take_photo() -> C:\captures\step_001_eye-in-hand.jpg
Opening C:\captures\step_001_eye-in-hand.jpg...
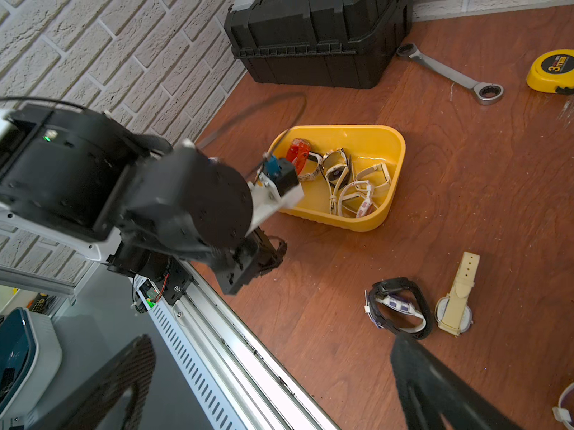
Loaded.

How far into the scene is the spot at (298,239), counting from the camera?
0.434 meters
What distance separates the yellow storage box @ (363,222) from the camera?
0.354 meters
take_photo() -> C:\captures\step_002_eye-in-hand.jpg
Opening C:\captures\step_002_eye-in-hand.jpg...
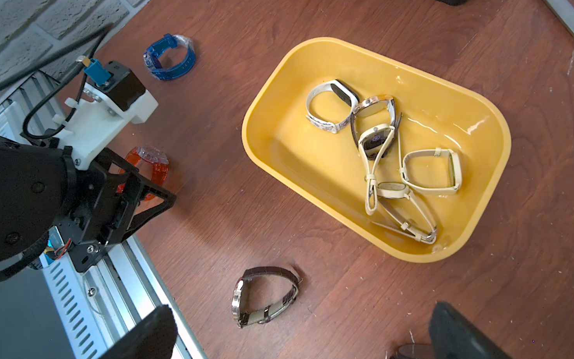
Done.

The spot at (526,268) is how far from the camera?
0.239 meters
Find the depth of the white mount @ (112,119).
0.246 meters
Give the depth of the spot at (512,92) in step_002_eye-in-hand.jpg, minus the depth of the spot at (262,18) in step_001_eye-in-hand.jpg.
-0.230 meters
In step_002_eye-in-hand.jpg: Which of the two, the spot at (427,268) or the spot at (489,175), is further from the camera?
the spot at (427,268)
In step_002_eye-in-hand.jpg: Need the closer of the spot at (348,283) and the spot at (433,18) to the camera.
the spot at (348,283)
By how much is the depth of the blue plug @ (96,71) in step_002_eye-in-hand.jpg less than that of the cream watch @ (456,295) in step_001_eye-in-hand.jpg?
0.045 meters
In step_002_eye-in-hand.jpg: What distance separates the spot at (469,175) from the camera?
0.264 meters
